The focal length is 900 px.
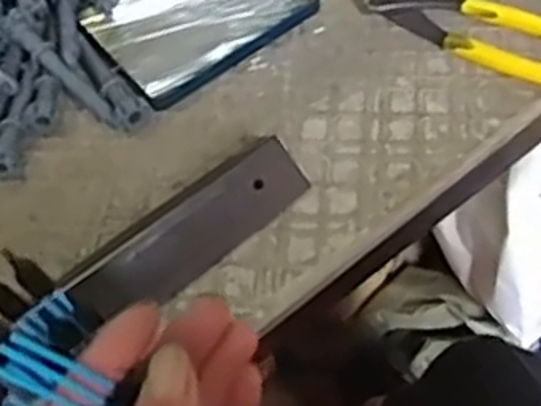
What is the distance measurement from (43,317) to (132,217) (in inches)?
7.45

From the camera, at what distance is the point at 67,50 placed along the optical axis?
1.798ft

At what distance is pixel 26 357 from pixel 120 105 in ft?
0.807

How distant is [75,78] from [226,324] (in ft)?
0.825

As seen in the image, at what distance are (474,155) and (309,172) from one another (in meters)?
0.094

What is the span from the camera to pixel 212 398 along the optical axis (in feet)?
1.162

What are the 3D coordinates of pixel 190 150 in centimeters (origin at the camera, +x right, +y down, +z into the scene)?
(-4.5, -3.0, 52.0)

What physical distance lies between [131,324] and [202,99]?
23.5 centimetres

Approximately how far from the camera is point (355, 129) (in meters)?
0.517

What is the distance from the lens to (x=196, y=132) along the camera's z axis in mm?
524

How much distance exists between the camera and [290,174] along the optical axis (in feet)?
1.618

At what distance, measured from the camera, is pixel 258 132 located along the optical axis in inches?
20.61

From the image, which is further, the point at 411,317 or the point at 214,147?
the point at 411,317

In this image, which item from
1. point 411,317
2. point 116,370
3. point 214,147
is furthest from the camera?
point 411,317

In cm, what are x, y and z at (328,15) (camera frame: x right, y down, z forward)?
(3.7, -12.0, 56.9)

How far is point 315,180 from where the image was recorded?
1.644 feet

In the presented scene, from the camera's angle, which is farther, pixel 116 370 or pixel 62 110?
pixel 62 110

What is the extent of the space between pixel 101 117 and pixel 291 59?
0.387 ft

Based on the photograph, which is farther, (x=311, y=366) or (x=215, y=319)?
(x=311, y=366)

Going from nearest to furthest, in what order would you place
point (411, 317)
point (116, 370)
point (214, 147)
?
point (116, 370) < point (214, 147) < point (411, 317)

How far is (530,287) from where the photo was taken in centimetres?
93.6

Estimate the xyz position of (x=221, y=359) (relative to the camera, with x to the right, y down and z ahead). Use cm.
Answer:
(-1.7, 5.7, 34.5)

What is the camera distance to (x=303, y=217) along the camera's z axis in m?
0.490
